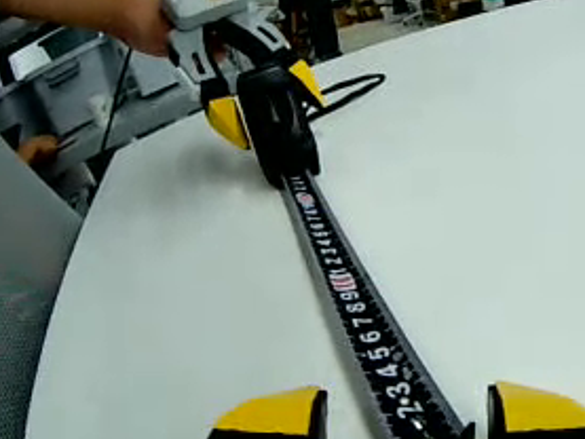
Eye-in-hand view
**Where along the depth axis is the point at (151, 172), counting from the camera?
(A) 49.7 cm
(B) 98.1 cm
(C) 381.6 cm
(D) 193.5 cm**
A

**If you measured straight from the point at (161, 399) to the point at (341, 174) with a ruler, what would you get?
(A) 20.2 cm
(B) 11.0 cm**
A

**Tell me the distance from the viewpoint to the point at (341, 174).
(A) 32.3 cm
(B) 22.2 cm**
A

